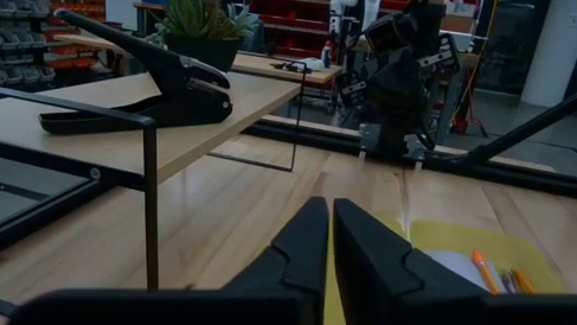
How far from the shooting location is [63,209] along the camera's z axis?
46.0 centimetres

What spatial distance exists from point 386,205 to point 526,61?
4.470 m

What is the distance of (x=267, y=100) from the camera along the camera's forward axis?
0.485 m

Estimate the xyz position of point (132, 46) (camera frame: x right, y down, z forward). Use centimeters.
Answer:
(-12.2, -9.1, 30.1)

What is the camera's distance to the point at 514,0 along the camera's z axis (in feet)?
12.907

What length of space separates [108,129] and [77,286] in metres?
0.159

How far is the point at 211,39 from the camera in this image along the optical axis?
52.8 centimetres

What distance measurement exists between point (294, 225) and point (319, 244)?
0.036 ft

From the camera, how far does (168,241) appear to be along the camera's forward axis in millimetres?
437

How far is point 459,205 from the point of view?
592 millimetres

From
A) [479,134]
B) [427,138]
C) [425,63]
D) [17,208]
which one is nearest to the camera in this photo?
[17,208]

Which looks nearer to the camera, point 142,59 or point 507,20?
point 142,59

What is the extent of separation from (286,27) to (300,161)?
301.9 cm

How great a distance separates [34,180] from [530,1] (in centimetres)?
479.4

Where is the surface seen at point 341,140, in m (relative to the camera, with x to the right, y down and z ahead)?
(0.111, -0.046, 0.792)

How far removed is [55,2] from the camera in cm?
366.7

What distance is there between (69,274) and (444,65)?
526 mm

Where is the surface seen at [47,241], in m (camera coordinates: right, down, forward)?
(-0.253, 0.083, 0.410)

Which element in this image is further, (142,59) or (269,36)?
(269,36)

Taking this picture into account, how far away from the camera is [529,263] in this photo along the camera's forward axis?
455mm

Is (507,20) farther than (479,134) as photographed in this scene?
Yes

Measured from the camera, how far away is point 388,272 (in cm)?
6.5

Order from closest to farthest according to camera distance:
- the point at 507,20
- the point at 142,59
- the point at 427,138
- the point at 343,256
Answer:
the point at 343,256, the point at 142,59, the point at 427,138, the point at 507,20
